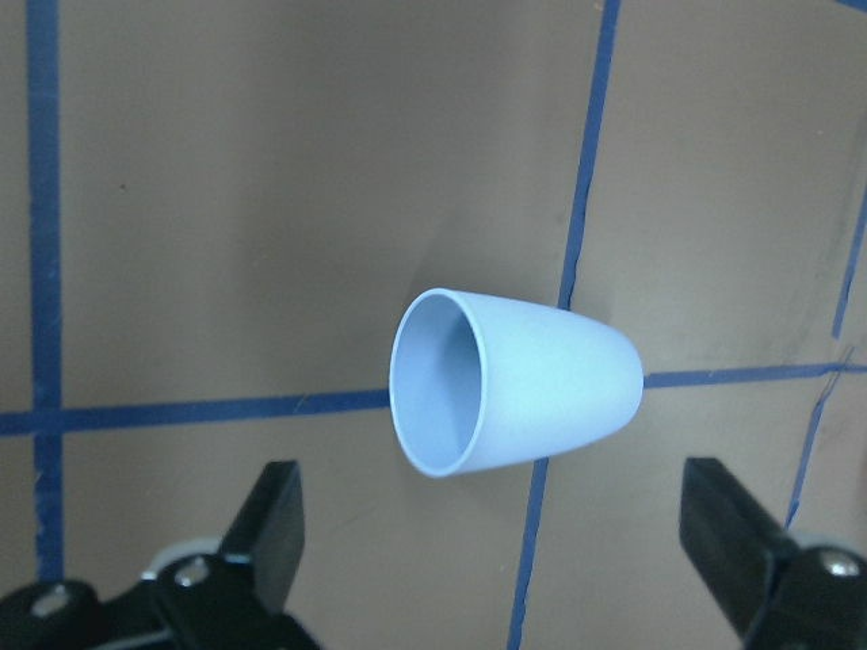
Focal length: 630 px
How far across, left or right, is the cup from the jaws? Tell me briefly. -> My estimate is 0.8 centimetres to the right.
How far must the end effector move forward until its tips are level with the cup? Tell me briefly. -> Approx. 8.3 centimetres.
